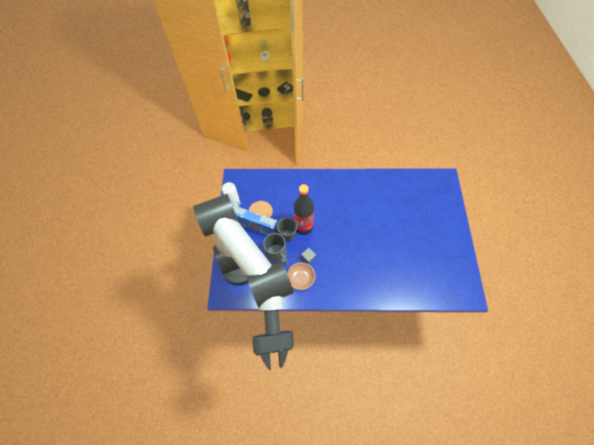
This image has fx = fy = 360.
How distant is the bottle near [304, 211] from the cup near [287, 228]? In meters, please. Round it. Number only. -> 0.2
distance from camera to the box near [255, 221]? In meters, please. Round it. Number only. -> 1.4
I need to know which of pixel [309, 313] and the block near [308, 256] is farther from the camera. -> pixel [309, 313]
Give me the range from the camera to the cup near [287, 228]. In meters, please. Round it. Number only. -> 1.5
